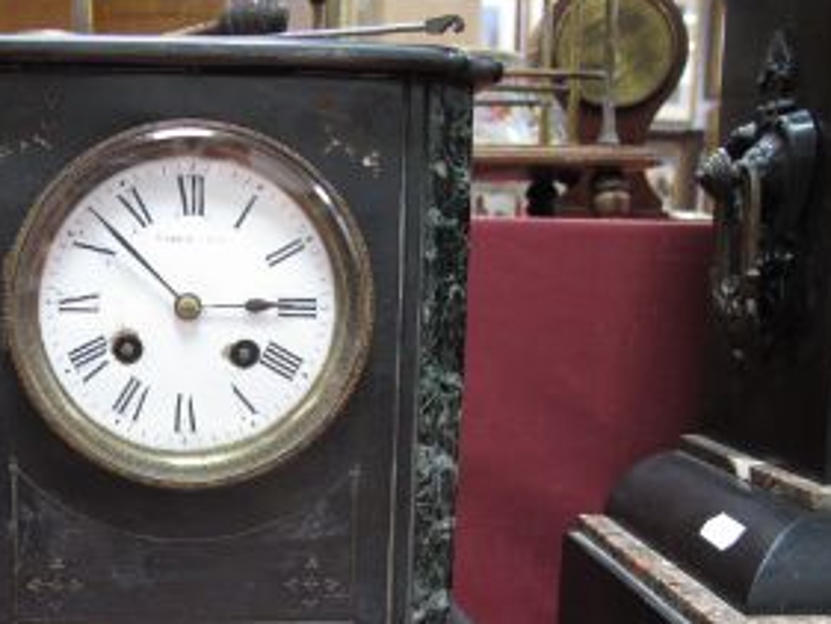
(1) Say the depth of the black slate mantel clock at 175,480.
(A) 3.935 meters
(B) 1.220 meters
(C) 0.679 meters
(D) 2.191 meters
Solution: C
(2) How broad is the mantel clock dial at 190,303?
(A) 0.051 meters
(B) 0.081 meters
(C) 0.129 meters
(D) 0.206 meters
Solution: C
